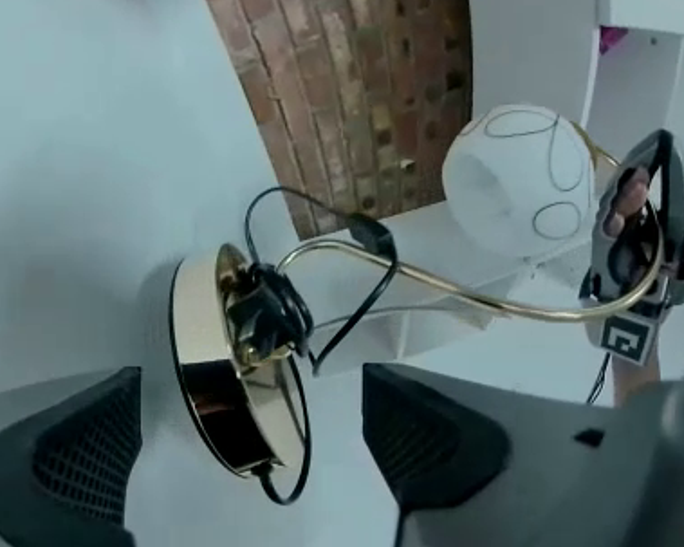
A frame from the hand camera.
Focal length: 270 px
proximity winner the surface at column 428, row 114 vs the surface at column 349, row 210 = surface at column 428, row 114
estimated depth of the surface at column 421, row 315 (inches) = 30.6
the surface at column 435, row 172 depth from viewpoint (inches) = 27.2
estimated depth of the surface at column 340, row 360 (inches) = 28.3
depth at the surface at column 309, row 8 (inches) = 13.3
